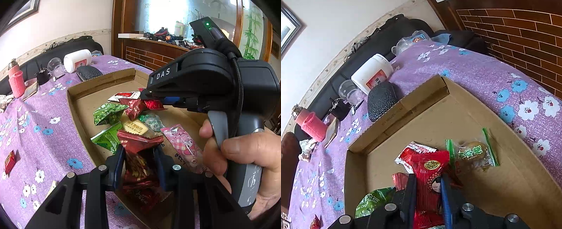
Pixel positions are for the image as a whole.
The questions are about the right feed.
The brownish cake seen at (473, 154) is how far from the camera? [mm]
About 134 mm.
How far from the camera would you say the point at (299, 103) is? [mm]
Close to 1368 mm.
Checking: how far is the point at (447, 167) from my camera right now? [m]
Maybe 0.120 m.
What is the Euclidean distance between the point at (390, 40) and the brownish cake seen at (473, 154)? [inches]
They're about 55.2 in apart.
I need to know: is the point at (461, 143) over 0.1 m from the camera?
Yes
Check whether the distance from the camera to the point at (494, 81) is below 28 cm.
Yes
